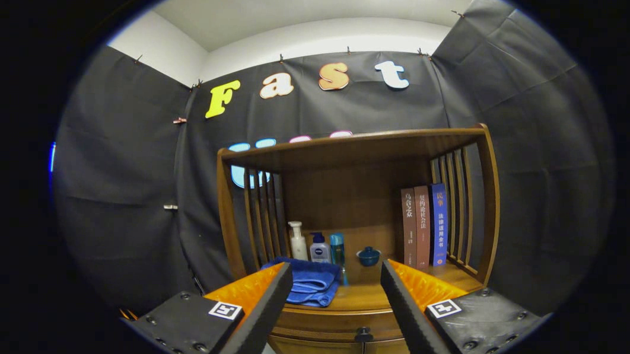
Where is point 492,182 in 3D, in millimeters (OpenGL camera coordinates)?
(324, -8, -248)

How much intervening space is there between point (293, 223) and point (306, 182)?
198 mm

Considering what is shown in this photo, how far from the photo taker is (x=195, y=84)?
53.36 inches

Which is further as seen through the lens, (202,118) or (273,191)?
(202,118)

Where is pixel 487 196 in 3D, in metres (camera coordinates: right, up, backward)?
(0.327, -0.040, -0.261)

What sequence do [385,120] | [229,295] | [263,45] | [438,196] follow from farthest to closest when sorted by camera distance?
[263,45] > [385,120] > [438,196] > [229,295]

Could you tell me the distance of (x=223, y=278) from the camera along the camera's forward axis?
1.104 metres

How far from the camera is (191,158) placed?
3.803 ft

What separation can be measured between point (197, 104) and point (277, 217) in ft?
4.465

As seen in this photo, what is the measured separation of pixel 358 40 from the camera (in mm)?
1242

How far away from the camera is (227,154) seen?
0.357 m

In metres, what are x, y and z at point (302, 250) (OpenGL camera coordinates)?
(-0.042, -0.247, -0.535)

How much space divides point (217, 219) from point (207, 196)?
17.6 cm

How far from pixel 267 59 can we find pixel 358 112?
3.474 ft

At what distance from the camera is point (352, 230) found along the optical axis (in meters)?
0.640

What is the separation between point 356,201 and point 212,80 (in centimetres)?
171.0

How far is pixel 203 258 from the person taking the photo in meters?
1.084

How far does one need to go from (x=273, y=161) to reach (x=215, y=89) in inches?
55.17

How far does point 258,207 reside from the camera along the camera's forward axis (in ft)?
1.625

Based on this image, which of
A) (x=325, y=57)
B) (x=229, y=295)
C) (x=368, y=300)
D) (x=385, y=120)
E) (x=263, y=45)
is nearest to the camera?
(x=229, y=295)

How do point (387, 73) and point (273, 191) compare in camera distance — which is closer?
point (273, 191)

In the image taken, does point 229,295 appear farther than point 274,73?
No

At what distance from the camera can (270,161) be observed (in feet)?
1.465
